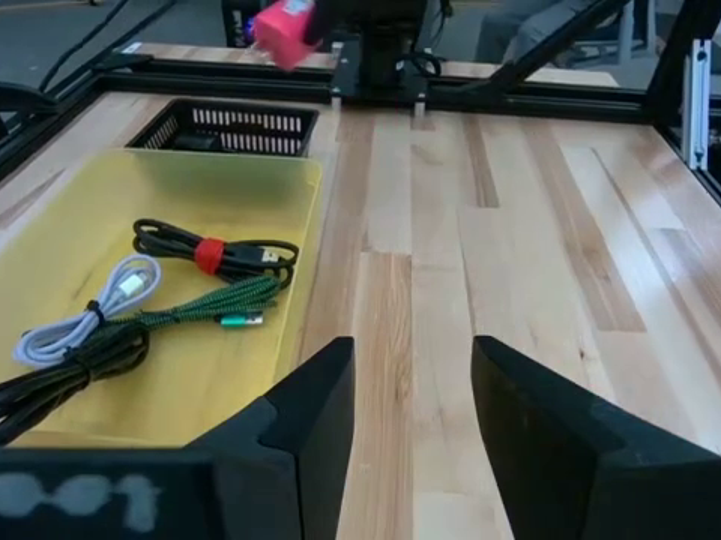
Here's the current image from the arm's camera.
What's the z-distance of pixel (691, 48) from the camera? Roughly 552 mm.
Give the depth of pixel (307, 479) relative to the camera. Roughly 60 mm.
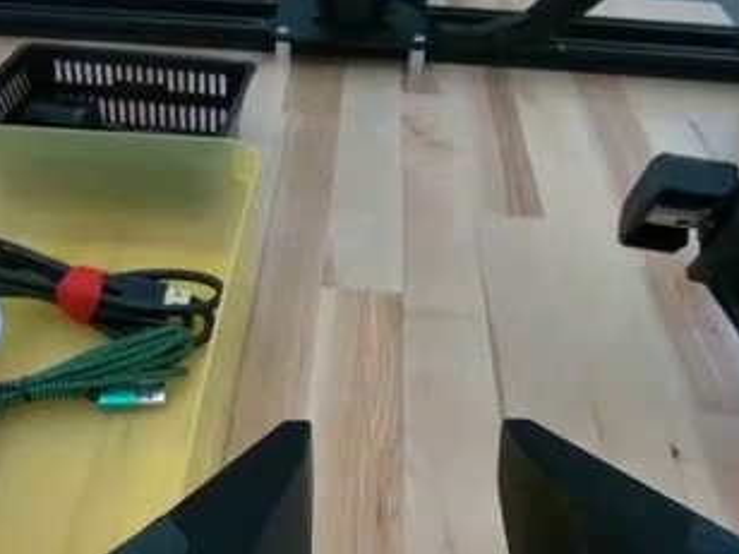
What's the z-distance of pixel (445, 308) from the camera? Roughly 412 mm.
Give the depth of pixel (497, 137) relative to the camera. Roughly 559 mm.
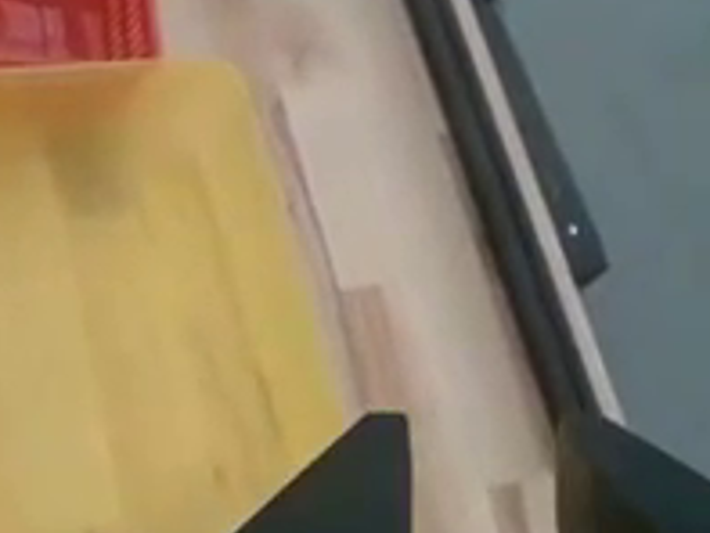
What's the z-distance of pixel (625, 30) from the camera? Roughly 2011 mm.
Give the depth of pixel (473, 192) relative to the camera. Roughly 657 mm.
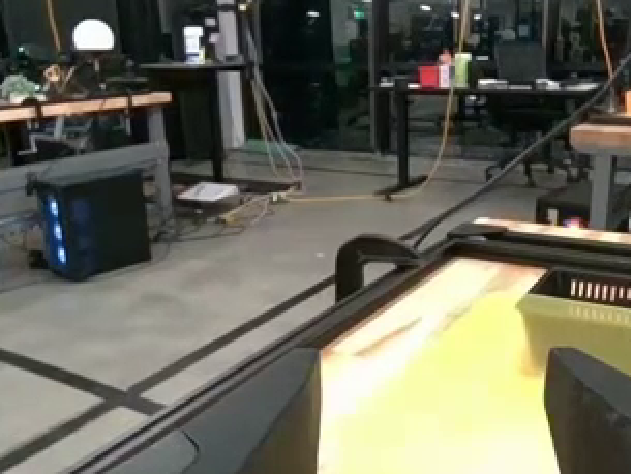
What's the z-distance of pixel (174, 278) from the camera? Roughly 3429 mm.
Give the depth of pixel (307, 230) relative to the camera. Roughly 4176 mm.
